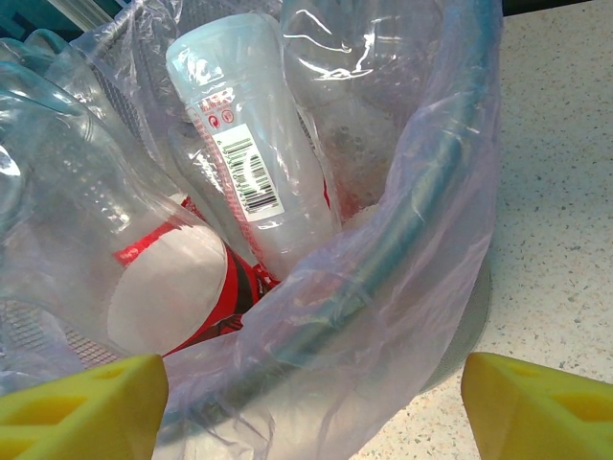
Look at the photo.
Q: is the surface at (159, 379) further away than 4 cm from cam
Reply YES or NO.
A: YES
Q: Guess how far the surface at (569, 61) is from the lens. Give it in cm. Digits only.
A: 37.7
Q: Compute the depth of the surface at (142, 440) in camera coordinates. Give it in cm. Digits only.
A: 8.1
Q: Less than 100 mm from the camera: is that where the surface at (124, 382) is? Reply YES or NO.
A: YES
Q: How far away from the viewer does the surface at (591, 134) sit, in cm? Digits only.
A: 34.0
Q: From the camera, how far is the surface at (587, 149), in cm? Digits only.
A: 33.7
